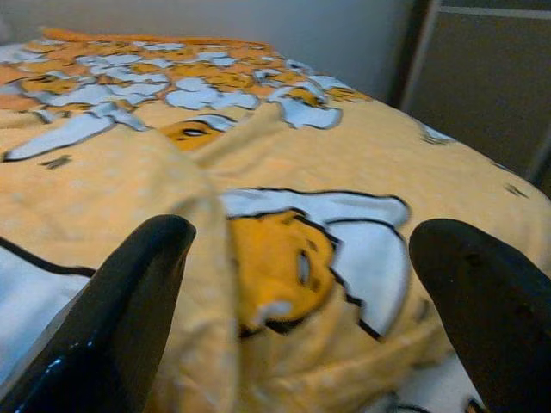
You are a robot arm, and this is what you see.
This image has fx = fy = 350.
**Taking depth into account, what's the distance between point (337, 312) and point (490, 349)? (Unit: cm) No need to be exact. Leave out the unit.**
24

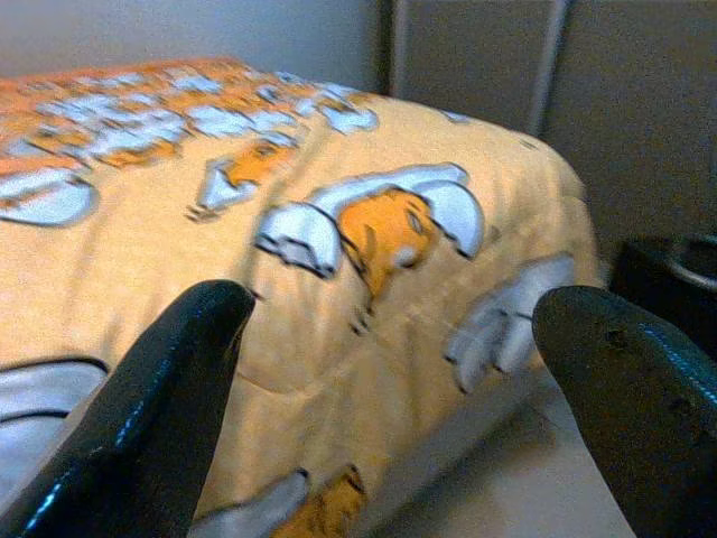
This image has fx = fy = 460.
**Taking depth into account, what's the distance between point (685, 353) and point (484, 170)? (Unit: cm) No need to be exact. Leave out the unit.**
63

